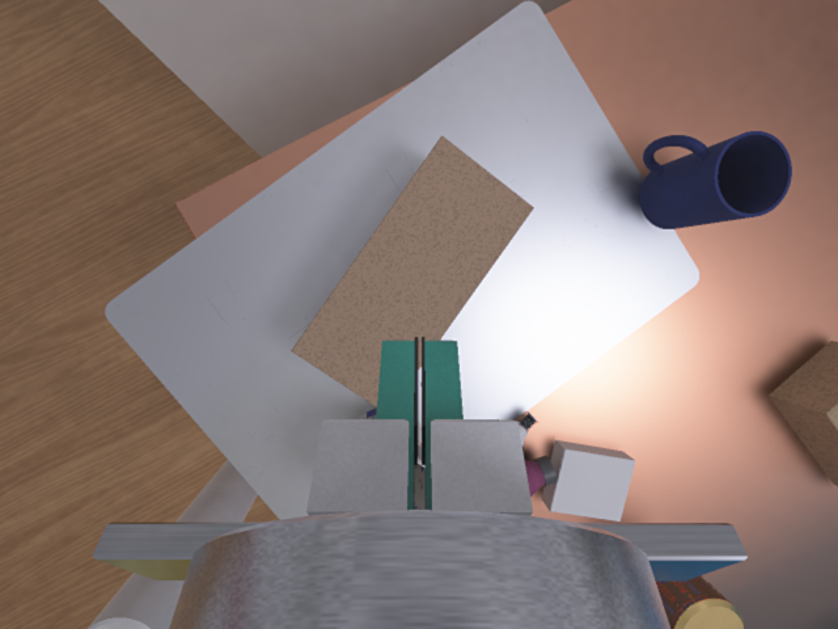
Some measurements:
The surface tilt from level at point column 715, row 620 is 0 deg.
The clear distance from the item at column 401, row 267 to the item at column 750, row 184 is 141 mm.
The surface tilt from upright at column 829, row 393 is 0 deg.
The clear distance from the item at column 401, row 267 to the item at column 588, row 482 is 198 mm.
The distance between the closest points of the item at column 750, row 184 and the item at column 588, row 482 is 262 mm.
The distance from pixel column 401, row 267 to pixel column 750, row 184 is 351 mm.
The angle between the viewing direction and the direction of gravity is 8 deg.
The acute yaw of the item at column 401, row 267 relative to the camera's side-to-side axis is 54 deg.
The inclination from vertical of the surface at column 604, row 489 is 90 deg.
